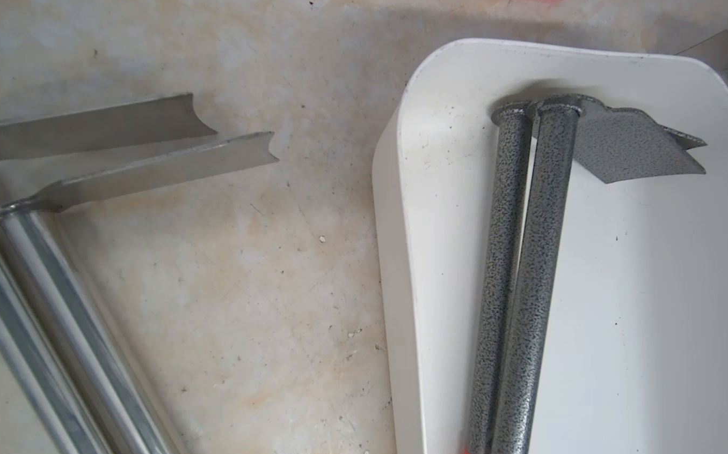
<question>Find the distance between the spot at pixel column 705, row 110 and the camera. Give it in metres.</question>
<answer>0.255</answer>
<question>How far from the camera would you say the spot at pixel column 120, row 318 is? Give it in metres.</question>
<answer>0.206</answer>
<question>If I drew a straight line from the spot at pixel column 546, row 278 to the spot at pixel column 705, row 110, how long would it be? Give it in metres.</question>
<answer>0.170</answer>
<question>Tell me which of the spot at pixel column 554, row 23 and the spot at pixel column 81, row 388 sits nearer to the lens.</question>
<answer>spot at pixel column 81, row 388</answer>
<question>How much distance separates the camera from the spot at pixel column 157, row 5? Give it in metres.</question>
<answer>0.223</answer>
